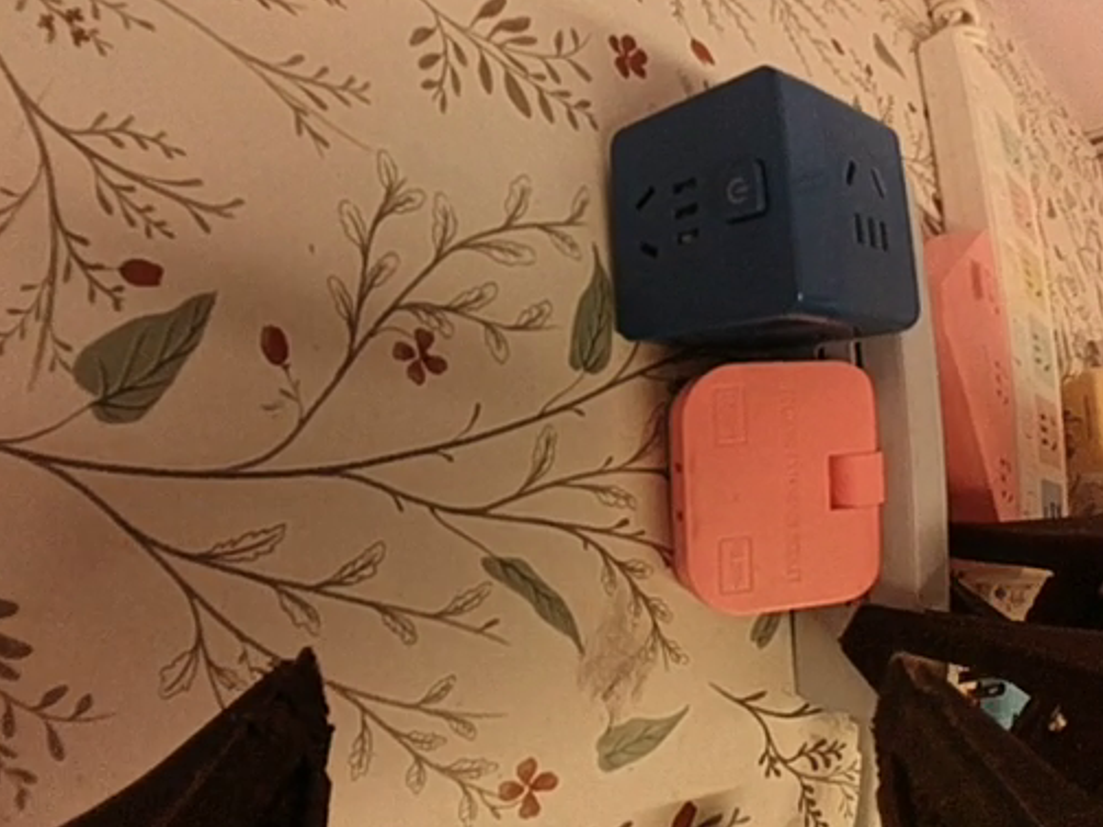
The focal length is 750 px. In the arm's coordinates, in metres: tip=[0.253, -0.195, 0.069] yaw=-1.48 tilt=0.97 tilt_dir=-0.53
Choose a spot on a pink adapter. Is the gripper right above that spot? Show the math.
Pink adapter: pixel (775, 439)
Spot straight below the gripper: (400, 650)
Offset right in the image ≈ 0.086 m
Offset up in the image ≈ 0.049 m
Image right, in the arm's axes = (cos(yaw), sin(yaw)) = (cos(-1.48), sin(-1.48)) = (0.091, -0.996)
Image up, in the arm's axes = (-sin(yaw), cos(yaw)) = (0.996, 0.091)
Move = offset right × image right + offset up × image up = 0.086 × (0.091, -0.996) + 0.049 × (0.996, 0.091) = (0.057, -0.081) m
New position = tip + move = (0.253, -0.195) + (0.057, -0.081) = (0.310, -0.276) m
Distance to move = √(0.057² + (-0.081)²) = 0.099 m
Lined up (within 0.02 m)? 0.099 ≥ 0.02, so no
